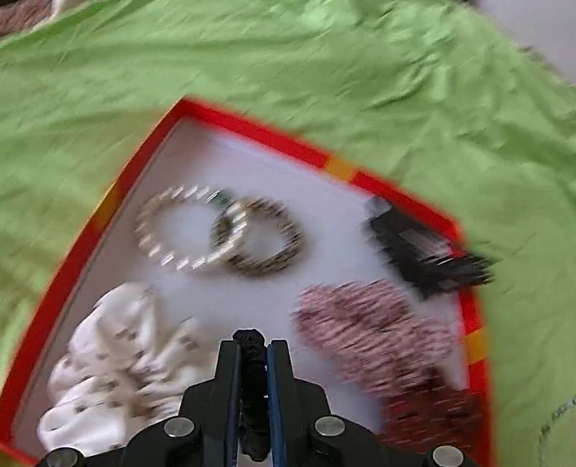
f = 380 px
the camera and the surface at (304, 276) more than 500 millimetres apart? Nope.
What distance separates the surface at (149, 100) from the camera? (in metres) About 0.311 metres.
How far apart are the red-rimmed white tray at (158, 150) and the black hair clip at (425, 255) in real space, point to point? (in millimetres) About 207 millimetres.
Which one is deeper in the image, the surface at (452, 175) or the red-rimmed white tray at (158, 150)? The surface at (452, 175).
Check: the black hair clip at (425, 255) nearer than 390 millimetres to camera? Yep.
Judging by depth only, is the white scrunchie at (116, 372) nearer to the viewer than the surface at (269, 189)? Yep.
